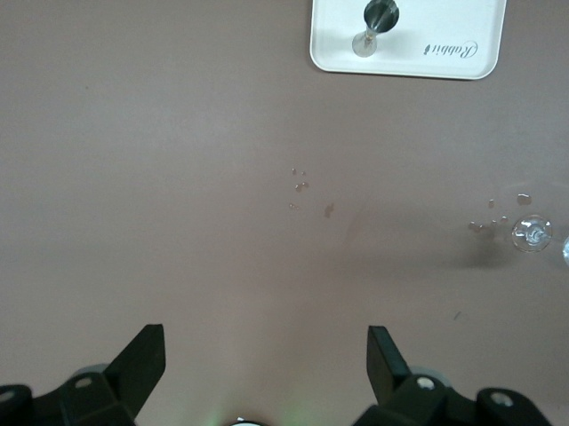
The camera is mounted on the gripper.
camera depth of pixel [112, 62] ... 22.9 inches.
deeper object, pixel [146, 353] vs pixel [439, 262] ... Pixel [439, 262].
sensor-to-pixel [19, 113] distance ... 23.6 inches.
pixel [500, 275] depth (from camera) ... 24.7 inches.
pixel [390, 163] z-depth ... 23.6 inches.
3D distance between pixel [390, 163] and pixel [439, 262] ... 8.0 inches.
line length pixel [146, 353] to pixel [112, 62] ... 23.7 inches.
